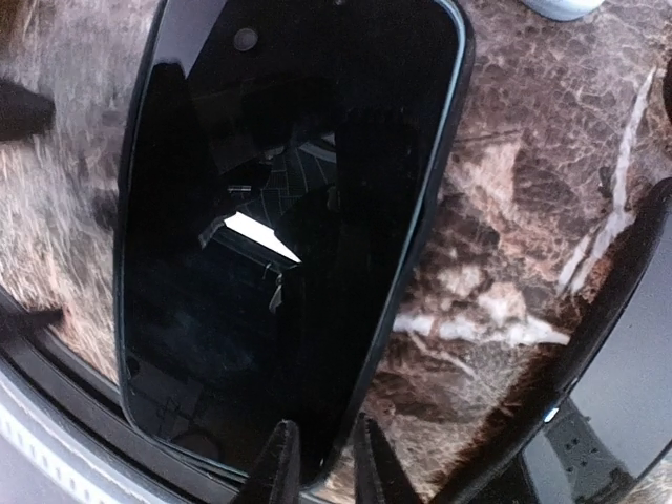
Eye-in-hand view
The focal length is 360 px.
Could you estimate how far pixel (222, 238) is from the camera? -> Approx. 83 millimeters.
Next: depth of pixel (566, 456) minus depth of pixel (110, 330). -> Approx. -22 millimeters.
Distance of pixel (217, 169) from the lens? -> Approx. 79 millimeters.
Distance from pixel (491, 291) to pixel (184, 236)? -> Approx. 79 millimeters.
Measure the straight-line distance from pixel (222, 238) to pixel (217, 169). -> Approx. 16 millimeters.
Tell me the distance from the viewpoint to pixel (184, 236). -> Approx. 84 millimeters.
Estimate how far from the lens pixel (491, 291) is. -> Approx. 87 millimeters.
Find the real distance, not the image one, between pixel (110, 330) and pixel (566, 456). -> Approx. 161 millimeters.
